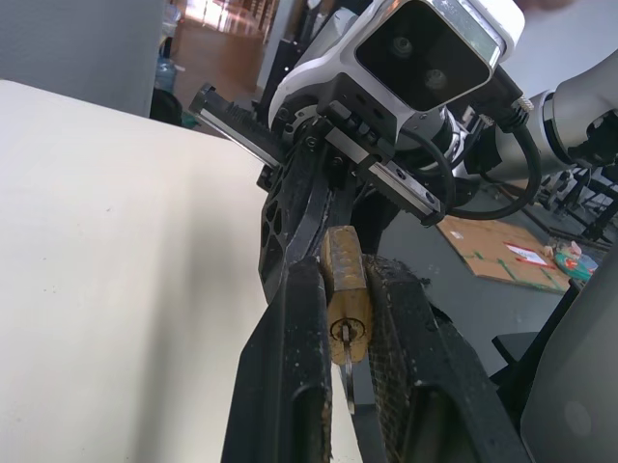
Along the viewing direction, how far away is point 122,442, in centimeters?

19.9 cm

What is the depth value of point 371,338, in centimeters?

8.8 cm

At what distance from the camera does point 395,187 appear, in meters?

0.162 m

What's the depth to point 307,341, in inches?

2.5 in

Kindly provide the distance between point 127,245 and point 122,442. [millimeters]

169 mm

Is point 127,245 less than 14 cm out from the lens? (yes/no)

no

